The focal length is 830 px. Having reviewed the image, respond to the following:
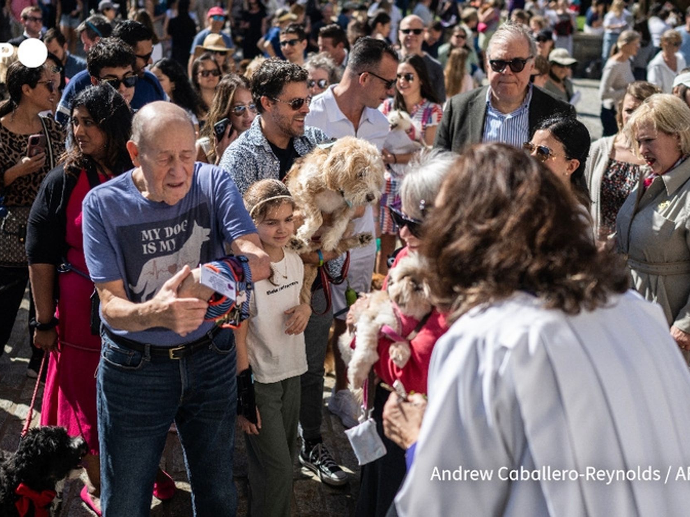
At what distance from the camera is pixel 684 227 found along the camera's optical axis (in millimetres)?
4198

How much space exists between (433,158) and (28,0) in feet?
41.9

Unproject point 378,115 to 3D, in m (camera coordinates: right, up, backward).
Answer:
(0.22, 0.98, -5.66)

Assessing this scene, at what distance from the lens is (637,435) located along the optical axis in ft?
6.17

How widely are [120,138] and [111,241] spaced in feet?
2.96

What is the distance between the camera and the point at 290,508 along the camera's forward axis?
3785 mm

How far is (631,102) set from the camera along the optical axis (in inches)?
247

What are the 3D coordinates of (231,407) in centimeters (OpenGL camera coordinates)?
(-45, -58, -325)

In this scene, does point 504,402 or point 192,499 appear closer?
point 504,402

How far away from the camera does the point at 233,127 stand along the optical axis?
5721 millimetres

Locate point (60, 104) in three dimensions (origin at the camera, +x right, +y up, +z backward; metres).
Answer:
(-1.85, 1.01, -5.38)

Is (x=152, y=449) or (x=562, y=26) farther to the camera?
(x=562, y=26)

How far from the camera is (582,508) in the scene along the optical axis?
1.87 m

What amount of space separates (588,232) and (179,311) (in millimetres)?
1288

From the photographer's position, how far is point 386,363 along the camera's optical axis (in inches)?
116

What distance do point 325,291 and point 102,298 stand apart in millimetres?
1543

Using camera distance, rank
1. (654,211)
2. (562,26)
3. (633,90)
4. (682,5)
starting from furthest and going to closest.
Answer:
(682,5) > (562,26) > (633,90) > (654,211)

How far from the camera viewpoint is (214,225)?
10.2ft

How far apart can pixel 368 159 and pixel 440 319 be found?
1.42 m

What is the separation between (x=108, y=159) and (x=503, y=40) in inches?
102

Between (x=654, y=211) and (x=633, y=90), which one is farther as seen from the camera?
(x=633, y=90)

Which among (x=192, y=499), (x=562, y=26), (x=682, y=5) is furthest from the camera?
(x=682, y=5)

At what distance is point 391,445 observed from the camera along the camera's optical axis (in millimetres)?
3133
